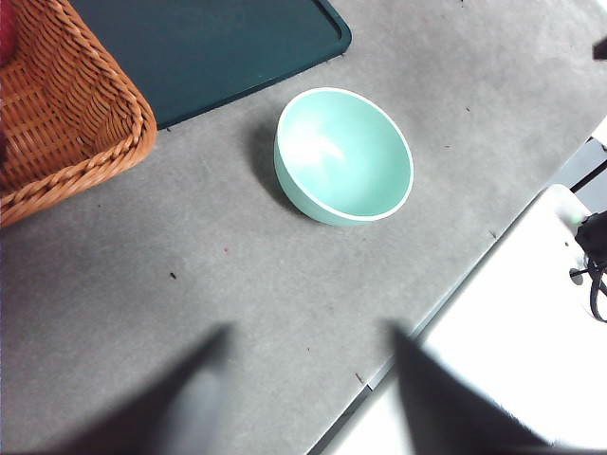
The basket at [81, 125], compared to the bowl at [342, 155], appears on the left side in the image.
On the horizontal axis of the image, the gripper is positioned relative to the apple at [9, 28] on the right.
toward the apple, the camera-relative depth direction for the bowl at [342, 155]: closer
